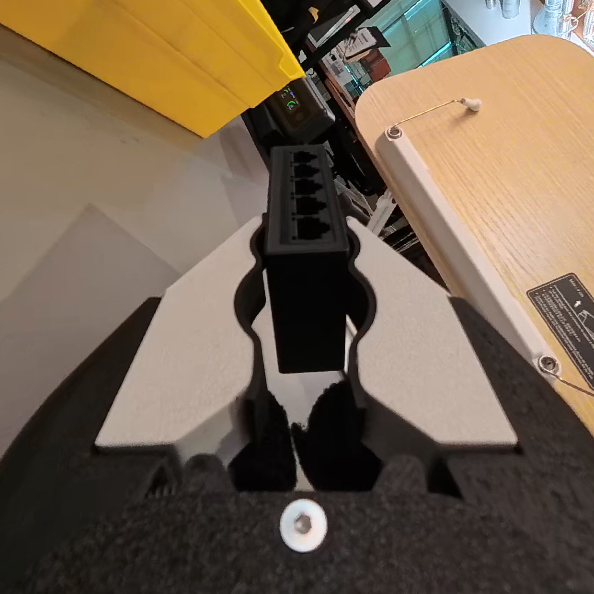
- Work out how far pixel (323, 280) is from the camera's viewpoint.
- Seen from the camera, pixel (323, 280) lies at a depth of 112mm.
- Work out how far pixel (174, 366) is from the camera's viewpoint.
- Seen from the camera, pixel (174, 366) lies at a depth of 79mm.
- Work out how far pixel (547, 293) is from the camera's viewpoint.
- Seen from the camera, pixel (547, 293) lies at a depth of 258mm.
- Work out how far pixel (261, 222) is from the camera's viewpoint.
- Seen from the camera, pixel (261, 222) lies at a depth of 125mm.
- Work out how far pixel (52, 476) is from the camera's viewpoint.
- Seen from the camera, pixel (52, 476) lies at a depth of 63mm.
